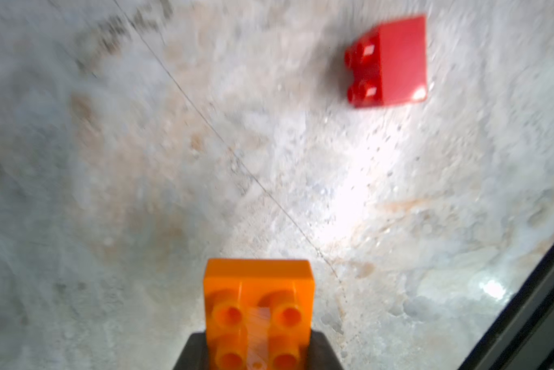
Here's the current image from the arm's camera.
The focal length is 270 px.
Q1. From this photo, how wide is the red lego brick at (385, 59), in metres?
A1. 0.034 m

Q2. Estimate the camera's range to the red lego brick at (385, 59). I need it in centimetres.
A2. 11.3 cm

